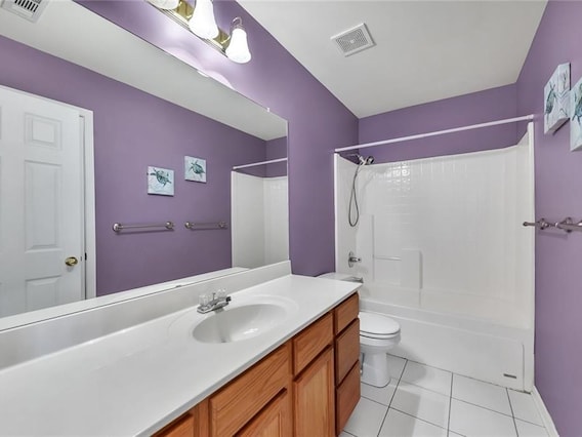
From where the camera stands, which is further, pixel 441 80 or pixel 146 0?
pixel 441 80

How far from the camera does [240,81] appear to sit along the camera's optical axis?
1.46 metres

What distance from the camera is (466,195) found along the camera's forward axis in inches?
97.3

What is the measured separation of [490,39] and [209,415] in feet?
8.52

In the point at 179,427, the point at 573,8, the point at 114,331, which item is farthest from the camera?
the point at 573,8

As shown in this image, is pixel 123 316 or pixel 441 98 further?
pixel 441 98

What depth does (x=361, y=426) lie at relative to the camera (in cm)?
145

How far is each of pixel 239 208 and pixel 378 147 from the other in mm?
2129

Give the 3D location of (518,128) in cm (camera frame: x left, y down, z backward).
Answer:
(-204, -80, -217)

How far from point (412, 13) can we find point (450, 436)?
2466 millimetres

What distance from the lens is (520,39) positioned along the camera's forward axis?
168cm

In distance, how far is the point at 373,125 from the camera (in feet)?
9.70

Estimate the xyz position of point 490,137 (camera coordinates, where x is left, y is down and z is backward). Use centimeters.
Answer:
(-194, -78, -236)

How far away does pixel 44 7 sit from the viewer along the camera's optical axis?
78cm

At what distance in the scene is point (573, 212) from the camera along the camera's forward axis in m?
1.10

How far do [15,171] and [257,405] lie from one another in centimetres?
99

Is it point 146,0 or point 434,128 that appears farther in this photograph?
point 434,128

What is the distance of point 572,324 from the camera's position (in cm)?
112

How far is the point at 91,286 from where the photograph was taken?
88 cm

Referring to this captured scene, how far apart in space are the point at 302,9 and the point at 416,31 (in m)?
0.79

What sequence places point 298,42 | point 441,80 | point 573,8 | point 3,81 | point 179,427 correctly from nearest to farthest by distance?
1. point 179,427
2. point 3,81
3. point 573,8
4. point 298,42
5. point 441,80

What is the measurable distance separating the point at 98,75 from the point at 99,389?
0.99 meters

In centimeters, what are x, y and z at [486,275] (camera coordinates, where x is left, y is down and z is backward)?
(-192, 56, -238)
